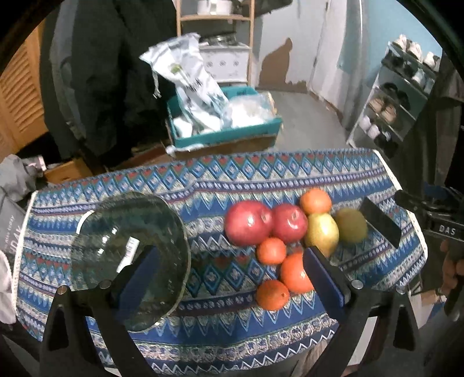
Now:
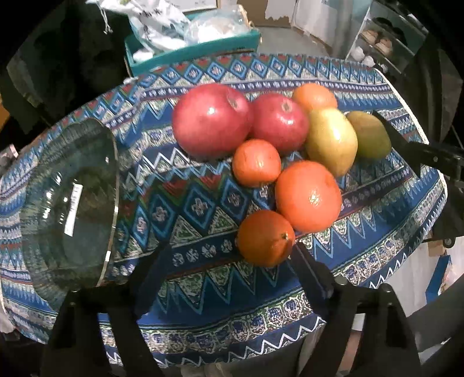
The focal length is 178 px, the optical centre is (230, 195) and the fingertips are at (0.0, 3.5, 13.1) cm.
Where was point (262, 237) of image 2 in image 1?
[270, 295]
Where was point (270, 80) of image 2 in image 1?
[286, 180]
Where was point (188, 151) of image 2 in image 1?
[233, 242]
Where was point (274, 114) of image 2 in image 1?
[286, 221]
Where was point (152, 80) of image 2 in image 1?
[202, 171]
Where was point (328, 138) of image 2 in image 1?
[318, 236]
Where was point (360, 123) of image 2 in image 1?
[346, 219]
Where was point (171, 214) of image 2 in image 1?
[218, 277]
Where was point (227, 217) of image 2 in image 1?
[251, 281]
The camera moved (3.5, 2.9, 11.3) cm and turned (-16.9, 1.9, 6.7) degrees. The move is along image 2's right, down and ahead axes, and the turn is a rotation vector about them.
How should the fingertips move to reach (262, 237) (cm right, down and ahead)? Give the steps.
Same point in image 1: (270, 295)
Lens distortion: too large to triangulate
Depth ≈ 12.3 cm
Right of the camera = (x - centre x) × depth / focal length = (262 - 230) × 12.3 / 178 = 2.2 cm
Down from the camera = (y - centre y) × depth / focal length = (237 - 195) × 12.3 / 178 = 2.9 cm
From the fingertips = (right, down, depth) - fingertips = (2.2, 2.9, 12.3) - (0.0, 3.5, 13.1) = (2.2, -0.6, -0.8) cm
Between the fingers? maybe
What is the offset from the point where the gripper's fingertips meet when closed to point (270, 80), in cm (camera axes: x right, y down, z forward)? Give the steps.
Same point in image 1: (286, 180)
Lens distortion: too large to triangulate
Depth ≈ 23.7 cm
Right of the camera ≈ 6.3 cm
Down from the camera ≈ -18.4 cm
From the fingertips = (right, down, depth) - fingertips = (6.3, -18.4, 23.7) - (0.0, 3.5, 13.1) = (6.3, -21.9, 10.6) cm
Between the fingers? no
